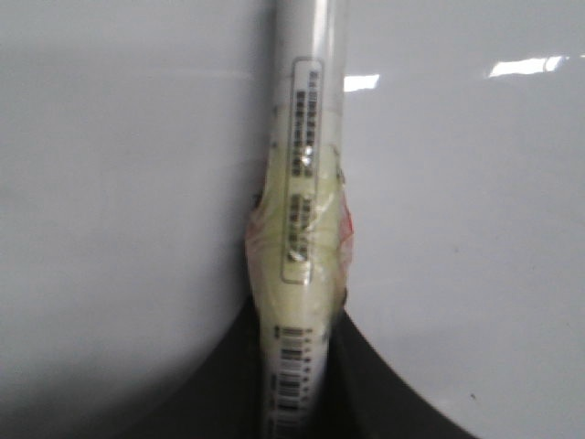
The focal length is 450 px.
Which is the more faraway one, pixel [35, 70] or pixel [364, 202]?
The farther one is pixel [364, 202].
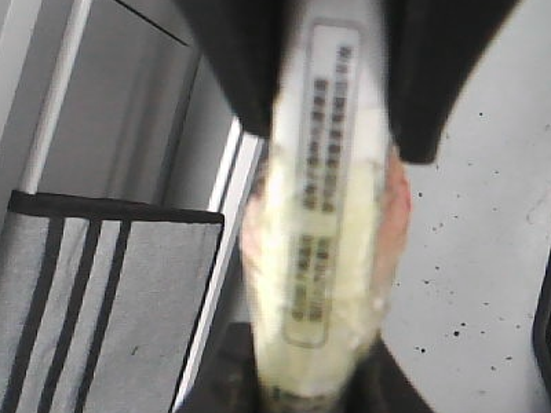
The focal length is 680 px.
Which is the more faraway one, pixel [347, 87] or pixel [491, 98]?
The farther one is pixel [491, 98].
